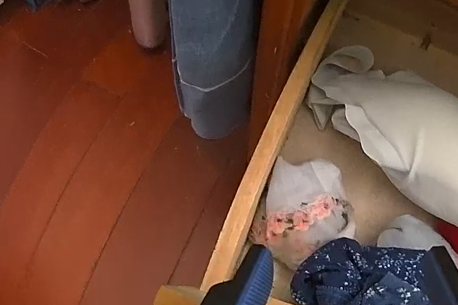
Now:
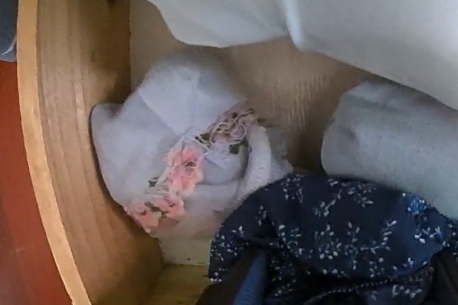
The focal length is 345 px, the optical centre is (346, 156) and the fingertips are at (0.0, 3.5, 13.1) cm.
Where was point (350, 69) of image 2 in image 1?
[404, 206]
